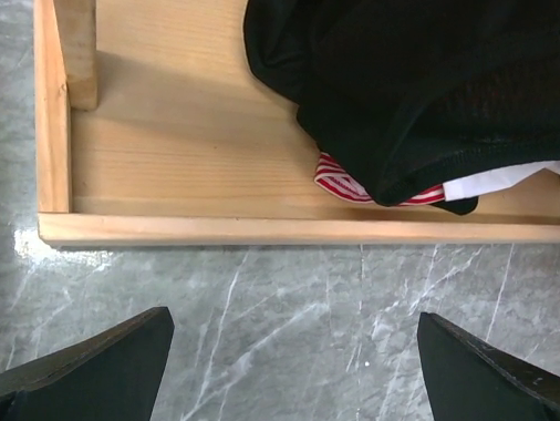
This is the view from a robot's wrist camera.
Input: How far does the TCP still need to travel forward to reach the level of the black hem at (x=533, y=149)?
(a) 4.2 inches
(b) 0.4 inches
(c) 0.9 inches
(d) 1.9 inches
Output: (a) 4.2 inches
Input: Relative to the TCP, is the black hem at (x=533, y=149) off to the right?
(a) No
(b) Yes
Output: (b) Yes
